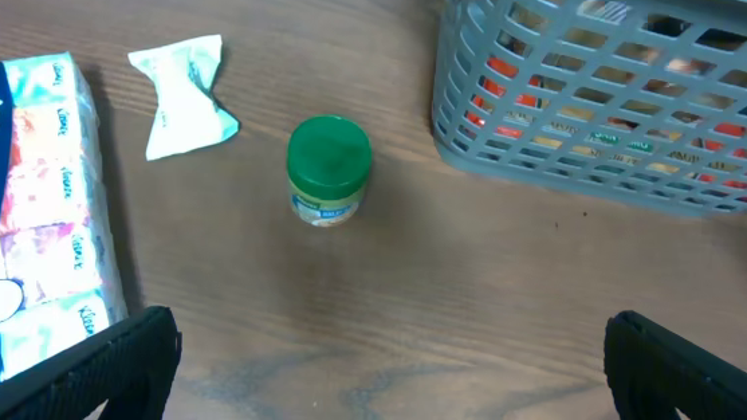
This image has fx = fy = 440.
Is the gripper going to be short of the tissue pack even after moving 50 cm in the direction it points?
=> no
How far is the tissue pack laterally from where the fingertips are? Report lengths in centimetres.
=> left by 25.2 cm
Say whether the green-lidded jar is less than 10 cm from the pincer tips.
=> no
